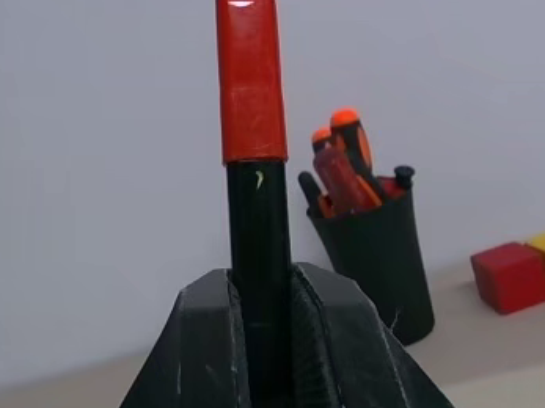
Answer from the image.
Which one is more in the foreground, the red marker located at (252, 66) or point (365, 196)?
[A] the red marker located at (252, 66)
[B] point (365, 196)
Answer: [A] the red marker located at (252, 66)
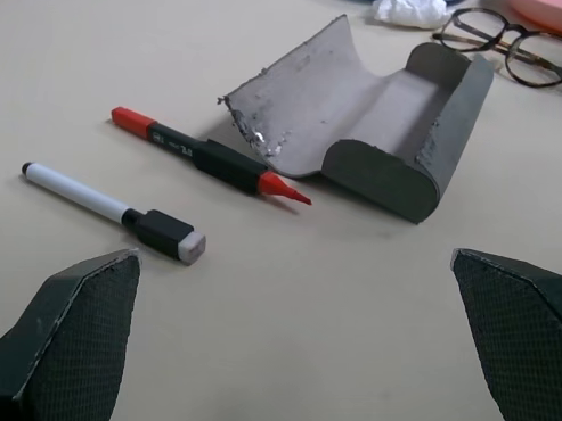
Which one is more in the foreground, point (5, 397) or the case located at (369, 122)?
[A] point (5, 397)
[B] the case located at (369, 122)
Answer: [A] point (5, 397)
